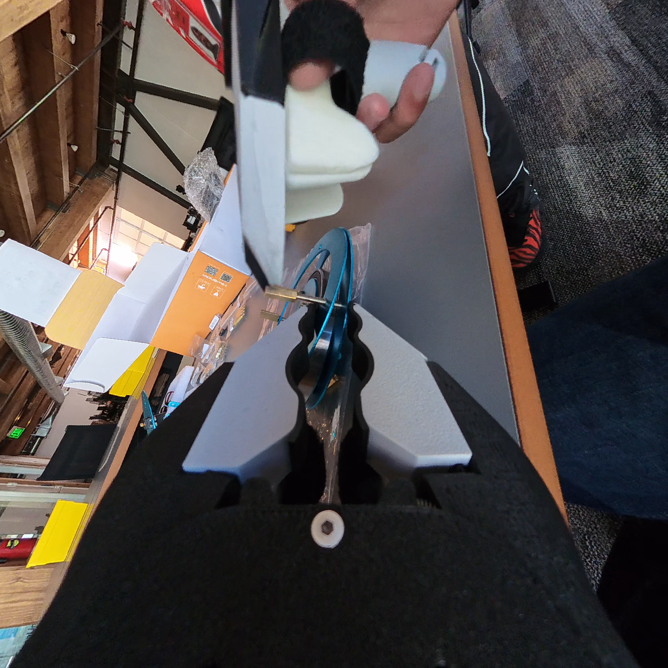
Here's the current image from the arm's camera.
(1) Say the depth of pixel (208,283).
Solution: Around 0.468 meters.
(2) Ranking pixel (624,336) and pixel (285,385) by distance from the camera, which comes out farther?
Solution: Pixel (624,336) is further away.
(3) In three-dimensional space, how far apart are pixel (624,336) and pixel (368,156)?
Solution: Approximately 0.222 meters.
